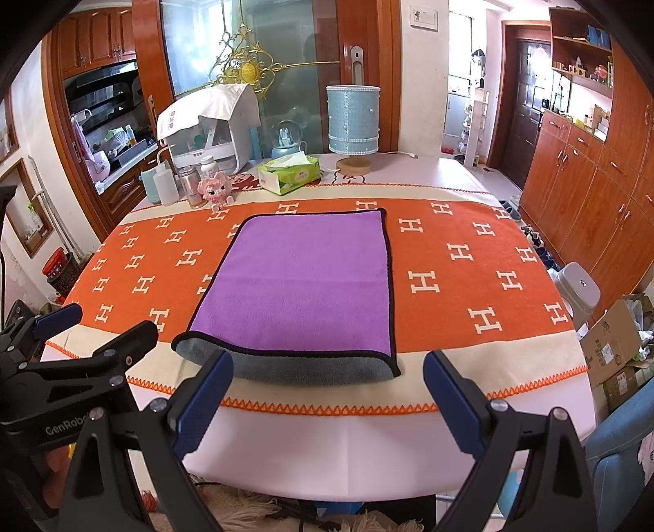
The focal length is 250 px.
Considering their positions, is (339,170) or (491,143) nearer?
(339,170)

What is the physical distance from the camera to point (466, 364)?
27.5 centimetres

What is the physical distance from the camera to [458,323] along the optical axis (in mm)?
317

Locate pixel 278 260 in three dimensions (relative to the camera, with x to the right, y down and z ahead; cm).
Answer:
(-8.3, -3.4, 41.4)

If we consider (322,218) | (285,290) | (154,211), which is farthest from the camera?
(154,211)

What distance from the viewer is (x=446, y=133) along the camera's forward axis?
261.1 cm

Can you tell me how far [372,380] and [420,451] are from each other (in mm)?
103

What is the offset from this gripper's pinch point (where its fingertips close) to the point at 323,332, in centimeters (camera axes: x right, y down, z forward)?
(-0.7, 3.0, 19.2)

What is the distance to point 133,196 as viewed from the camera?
50.96 inches

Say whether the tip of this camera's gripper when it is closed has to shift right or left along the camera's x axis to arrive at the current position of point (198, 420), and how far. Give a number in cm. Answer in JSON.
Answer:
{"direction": "left", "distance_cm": 5.0}

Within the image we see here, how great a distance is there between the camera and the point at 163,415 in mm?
64

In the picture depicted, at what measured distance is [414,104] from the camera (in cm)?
62.6

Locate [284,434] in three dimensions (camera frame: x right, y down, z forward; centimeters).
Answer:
(-4.8, 17.0, 23.7)

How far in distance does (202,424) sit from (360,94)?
2.097ft

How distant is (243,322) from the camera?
33.5 cm

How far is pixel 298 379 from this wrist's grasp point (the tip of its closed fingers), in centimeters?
15.9

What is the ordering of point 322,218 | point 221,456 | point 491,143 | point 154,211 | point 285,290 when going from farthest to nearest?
point 491,143 → point 154,211 → point 322,218 → point 285,290 → point 221,456

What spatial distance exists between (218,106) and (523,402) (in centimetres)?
89.3

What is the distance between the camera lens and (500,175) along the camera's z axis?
92.94 inches

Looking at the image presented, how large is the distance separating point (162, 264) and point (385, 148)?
2.460 ft

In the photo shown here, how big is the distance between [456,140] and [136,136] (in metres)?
3.595

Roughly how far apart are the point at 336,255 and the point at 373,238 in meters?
0.077

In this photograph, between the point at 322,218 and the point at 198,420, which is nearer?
the point at 198,420

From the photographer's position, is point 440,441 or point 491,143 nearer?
point 440,441

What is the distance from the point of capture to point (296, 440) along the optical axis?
23.3 centimetres

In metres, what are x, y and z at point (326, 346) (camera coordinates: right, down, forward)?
(-0.002, 0.082, 0.307)

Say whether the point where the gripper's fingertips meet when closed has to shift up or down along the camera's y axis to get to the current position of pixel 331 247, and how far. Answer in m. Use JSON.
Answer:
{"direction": "up", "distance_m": 0.094}
